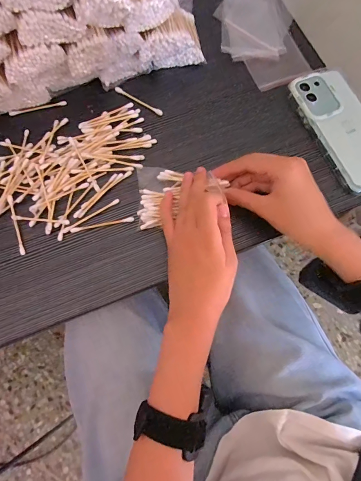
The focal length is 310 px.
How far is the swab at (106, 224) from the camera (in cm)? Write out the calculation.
Endpoints: (69, 230), (134, 218)
Actual size ≈ 7.4 cm
Size in the image = √((134 − 69)² + (230 − 218)²) = 66 px
Distance = focal length × actual size / size in the image = 310 × 7.4 / 66 = 34.8 cm
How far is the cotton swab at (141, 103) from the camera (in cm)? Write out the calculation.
Endpoints: (114, 88), (162, 115)
Actual size ≈ 7.0 cm
Size in the image = √((162 − 114)² + (115 − 88)²) = 55 px
Distance = focal length × actual size / size in the image = 310 × 7.0 / 55 = 39.5 cm
